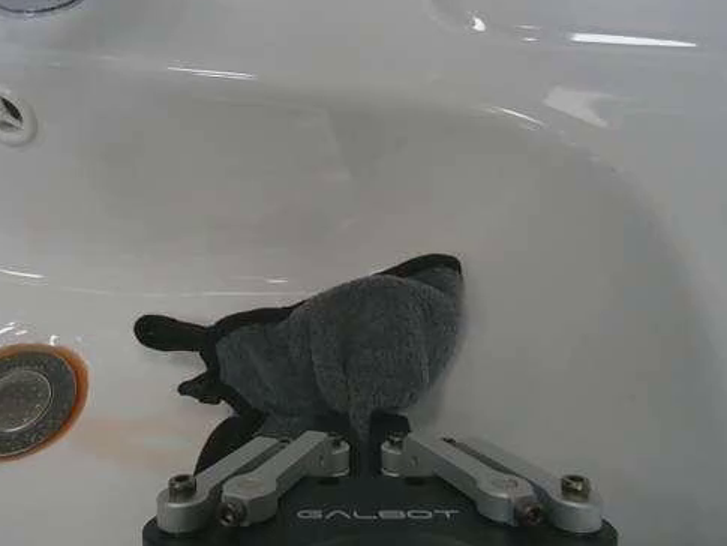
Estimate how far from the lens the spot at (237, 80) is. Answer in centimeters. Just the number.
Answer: 23.9
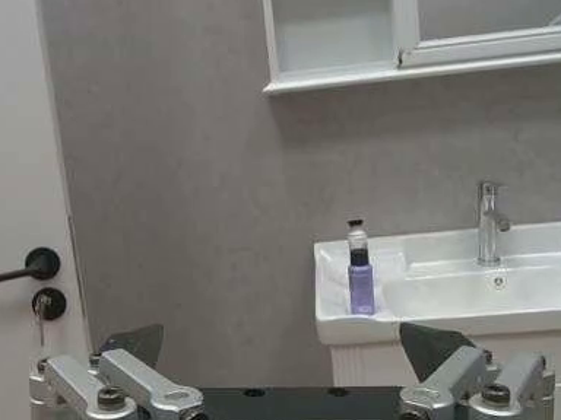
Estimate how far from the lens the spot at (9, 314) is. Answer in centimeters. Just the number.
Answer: 86.7
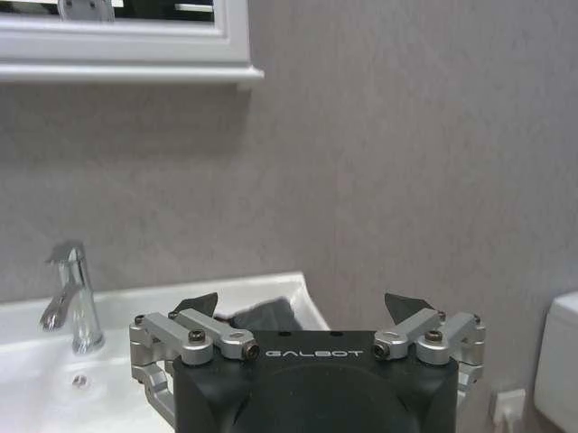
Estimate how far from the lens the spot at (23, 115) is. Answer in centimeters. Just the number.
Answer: 56.0
